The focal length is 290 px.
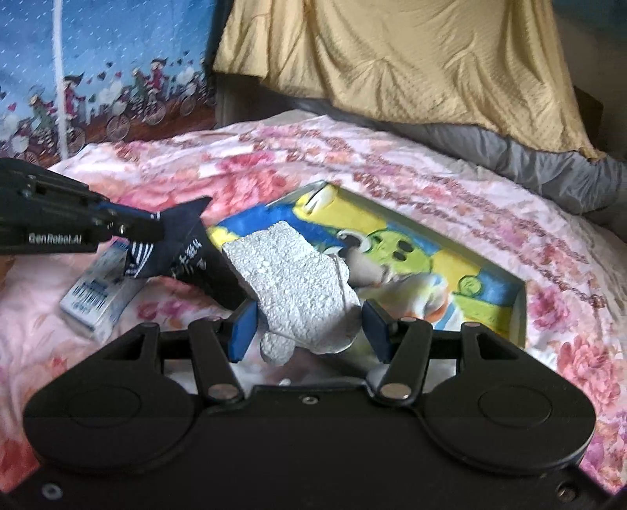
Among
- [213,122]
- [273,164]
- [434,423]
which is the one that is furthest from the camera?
[213,122]

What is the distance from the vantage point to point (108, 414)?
0.147 ft

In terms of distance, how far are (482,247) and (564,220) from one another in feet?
1.627

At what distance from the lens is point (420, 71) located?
0.834 metres

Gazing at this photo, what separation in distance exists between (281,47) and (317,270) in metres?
1.124

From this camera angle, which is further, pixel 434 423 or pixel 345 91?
pixel 345 91

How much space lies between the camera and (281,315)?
5.20 inches

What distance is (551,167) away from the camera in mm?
649

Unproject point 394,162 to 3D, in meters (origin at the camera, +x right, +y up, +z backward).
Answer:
(0.209, 0.257, -0.730)

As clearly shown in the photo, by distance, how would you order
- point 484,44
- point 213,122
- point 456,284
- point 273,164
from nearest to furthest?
1. point 456,284
2. point 273,164
3. point 484,44
4. point 213,122

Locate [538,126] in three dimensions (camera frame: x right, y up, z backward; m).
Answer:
(0.701, 0.417, -0.654)

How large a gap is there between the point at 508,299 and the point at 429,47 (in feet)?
3.294

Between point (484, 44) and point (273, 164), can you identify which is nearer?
point (273, 164)

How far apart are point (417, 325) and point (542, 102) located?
3.470ft

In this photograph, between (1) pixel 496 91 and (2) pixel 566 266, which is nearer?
(2) pixel 566 266

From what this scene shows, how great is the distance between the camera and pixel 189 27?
31.72 inches

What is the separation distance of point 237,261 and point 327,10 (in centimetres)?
120.4

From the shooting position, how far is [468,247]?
0.407 metres

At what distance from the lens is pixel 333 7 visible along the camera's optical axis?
850mm

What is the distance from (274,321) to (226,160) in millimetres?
521

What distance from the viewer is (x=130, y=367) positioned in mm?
61

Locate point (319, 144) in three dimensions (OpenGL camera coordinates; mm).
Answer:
(9, 300, -730)

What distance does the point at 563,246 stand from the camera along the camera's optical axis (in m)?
0.520
